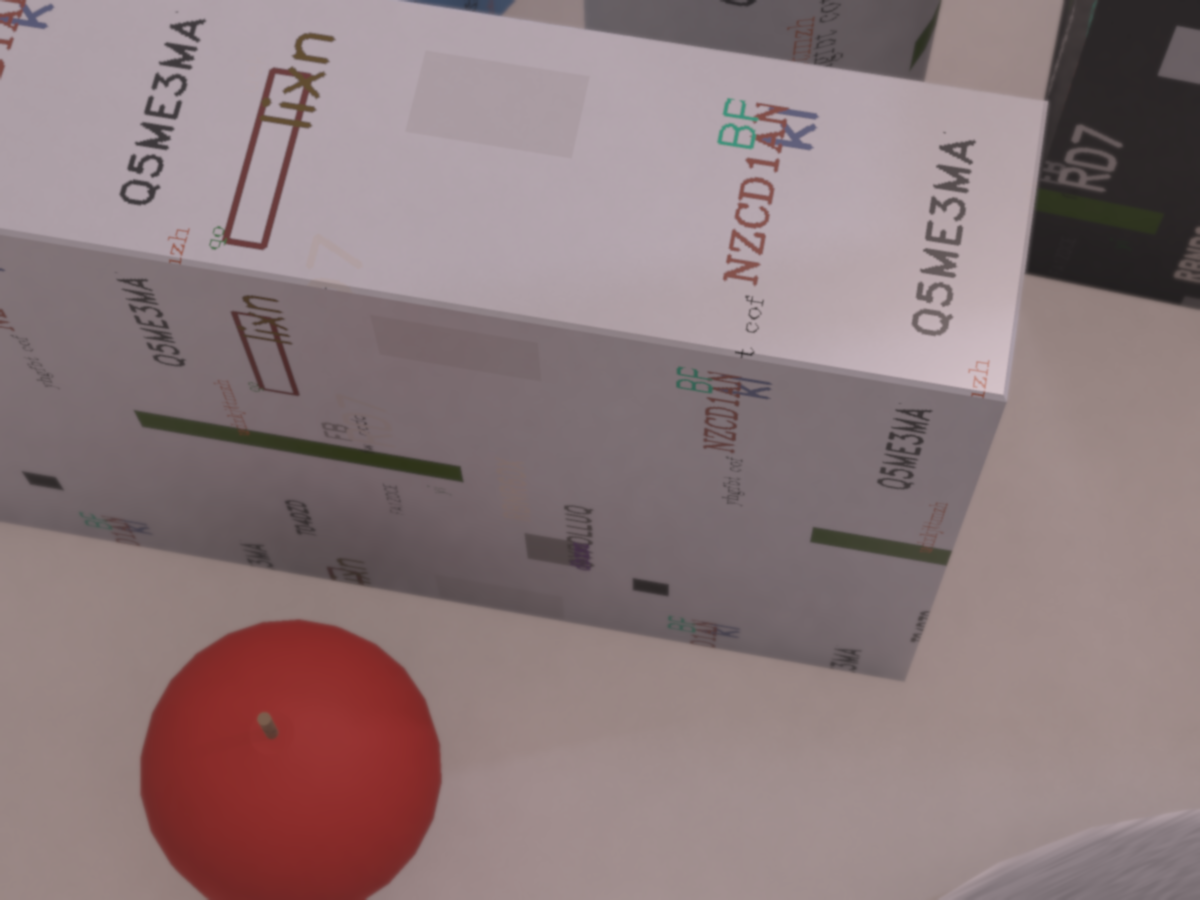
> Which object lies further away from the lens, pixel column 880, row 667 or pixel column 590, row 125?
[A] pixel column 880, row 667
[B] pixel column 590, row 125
[A] pixel column 880, row 667
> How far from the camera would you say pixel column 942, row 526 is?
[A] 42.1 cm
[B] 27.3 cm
[A] 42.1 cm
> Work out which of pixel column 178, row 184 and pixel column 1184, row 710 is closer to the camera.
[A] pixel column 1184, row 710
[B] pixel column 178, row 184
[B] pixel column 178, row 184
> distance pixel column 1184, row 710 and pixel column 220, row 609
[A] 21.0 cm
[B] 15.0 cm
[A] 21.0 cm
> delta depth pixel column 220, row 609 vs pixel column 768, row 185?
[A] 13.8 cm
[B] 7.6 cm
[A] 13.8 cm
